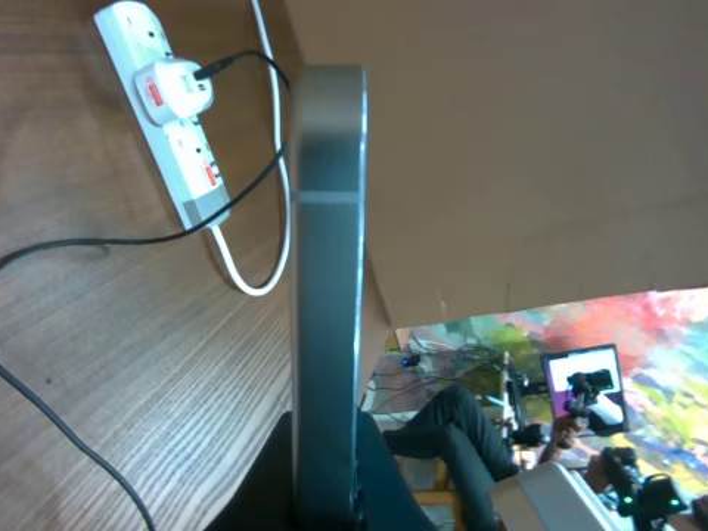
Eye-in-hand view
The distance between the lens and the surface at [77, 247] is 33.8 cm.
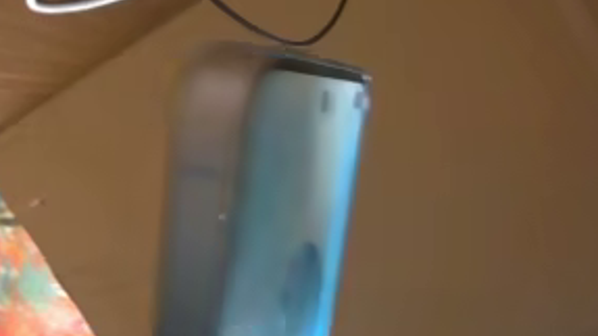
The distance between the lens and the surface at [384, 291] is 92.6 cm.
